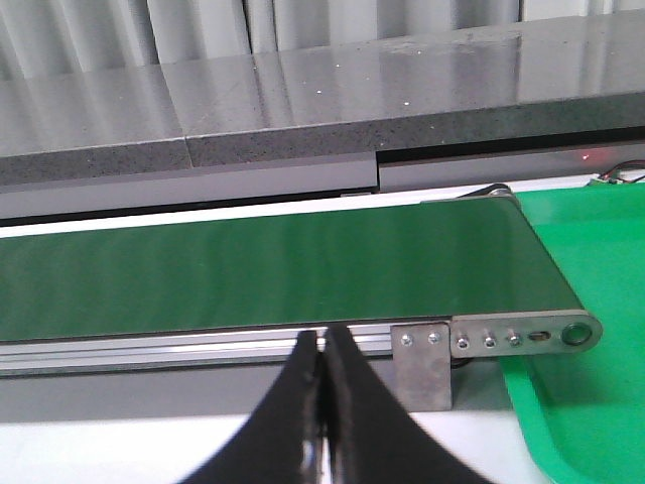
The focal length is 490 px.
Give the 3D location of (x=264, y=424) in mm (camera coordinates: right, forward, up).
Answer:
(-8, 76, -29)

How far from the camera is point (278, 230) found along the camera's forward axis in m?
0.404

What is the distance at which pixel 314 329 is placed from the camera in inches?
11.58

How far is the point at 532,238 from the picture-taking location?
35.0 cm

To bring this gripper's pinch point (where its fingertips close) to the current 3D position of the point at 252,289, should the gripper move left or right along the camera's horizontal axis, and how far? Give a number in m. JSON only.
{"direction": "left", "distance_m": 0.048}

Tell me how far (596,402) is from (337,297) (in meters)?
0.168

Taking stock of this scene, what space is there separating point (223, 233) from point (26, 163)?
341mm

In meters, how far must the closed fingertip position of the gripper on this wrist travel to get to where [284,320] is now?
0.188

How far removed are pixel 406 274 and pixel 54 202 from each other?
1.652 feet

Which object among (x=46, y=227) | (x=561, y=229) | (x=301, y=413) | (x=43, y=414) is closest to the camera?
(x=301, y=413)

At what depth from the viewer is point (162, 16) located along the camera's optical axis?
1.105 meters

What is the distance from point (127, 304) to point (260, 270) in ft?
0.301

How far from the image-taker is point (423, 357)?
0.295m

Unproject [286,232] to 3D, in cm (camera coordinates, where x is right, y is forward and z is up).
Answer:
(-2.6, 40.1, -0.2)

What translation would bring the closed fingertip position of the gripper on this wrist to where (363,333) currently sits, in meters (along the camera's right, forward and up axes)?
(0.023, 0.178, -0.029)

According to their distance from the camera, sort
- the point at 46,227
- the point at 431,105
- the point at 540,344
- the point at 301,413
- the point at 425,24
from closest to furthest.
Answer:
the point at 301,413 < the point at 540,344 < the point at 431,105 < the point at 46,227 < the point at 425,24

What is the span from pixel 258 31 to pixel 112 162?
62.8cm

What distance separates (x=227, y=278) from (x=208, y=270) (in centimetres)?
2.1

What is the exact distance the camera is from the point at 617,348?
33.8 centimetres

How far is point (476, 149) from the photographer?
589mm

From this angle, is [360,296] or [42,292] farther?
[42,292]

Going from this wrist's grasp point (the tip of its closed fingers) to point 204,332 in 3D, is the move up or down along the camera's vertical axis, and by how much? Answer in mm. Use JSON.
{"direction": "down", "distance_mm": 30}

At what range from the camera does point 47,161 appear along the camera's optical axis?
23.60 inches

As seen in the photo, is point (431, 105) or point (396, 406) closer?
point (396, 406)

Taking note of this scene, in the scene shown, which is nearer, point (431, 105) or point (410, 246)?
point (410, 246)

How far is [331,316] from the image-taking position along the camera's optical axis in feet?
0.985

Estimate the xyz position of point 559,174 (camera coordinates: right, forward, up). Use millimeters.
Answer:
(284, 591, 65)
